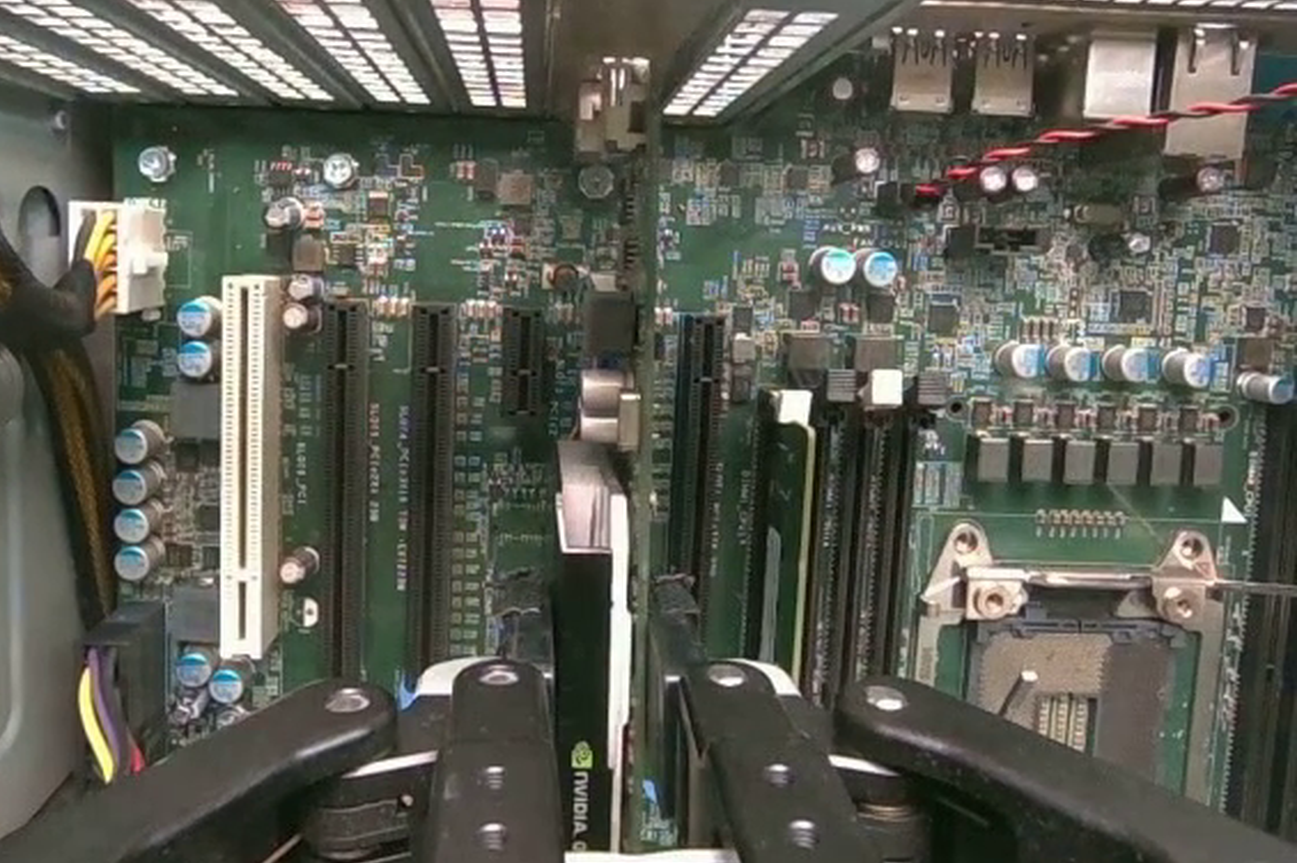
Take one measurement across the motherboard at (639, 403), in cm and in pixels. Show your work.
Physical size ≈ 27.5 cm
Edge pixels: (117, 372), (1263, 441)
Apparent size = √((1263 - 117)² + (441 - 372)²) = 1148 px
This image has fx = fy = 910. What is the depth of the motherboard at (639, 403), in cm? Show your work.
Depth = focal length · physical size / apparent size = 910 · 27.5 / 1148 = 21.8 cm
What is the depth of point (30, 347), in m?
0.153
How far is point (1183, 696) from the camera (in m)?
0.222
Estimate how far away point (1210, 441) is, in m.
0.217
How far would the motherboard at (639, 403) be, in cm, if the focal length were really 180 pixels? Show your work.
Depth = focal length · physical size / apparent size = 180 · 27.5 / 1148 = 4.3 cm
